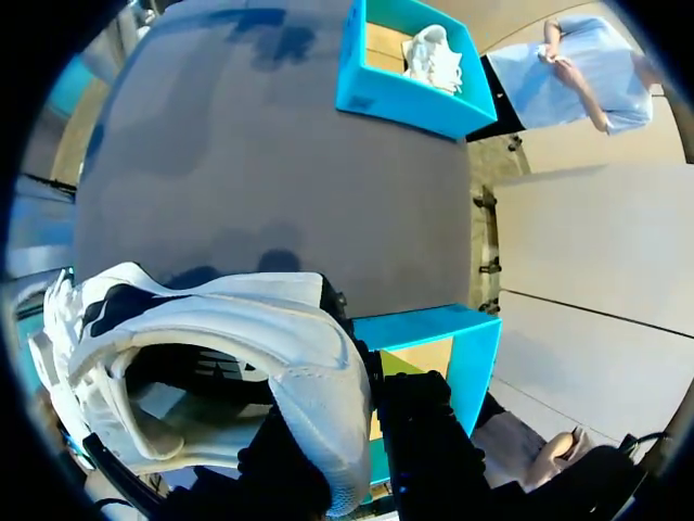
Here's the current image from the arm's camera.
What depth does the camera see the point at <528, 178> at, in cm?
Approx. 110.5 cm
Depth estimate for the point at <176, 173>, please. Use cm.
Approx. 28.0 cm
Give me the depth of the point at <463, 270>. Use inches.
Approx. 20.0 in
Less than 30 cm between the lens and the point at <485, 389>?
No
